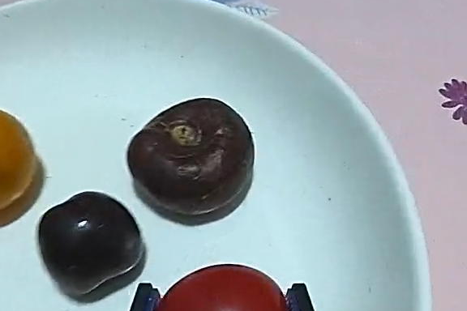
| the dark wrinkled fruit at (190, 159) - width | 40 mm |
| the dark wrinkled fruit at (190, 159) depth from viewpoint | 158 mm |
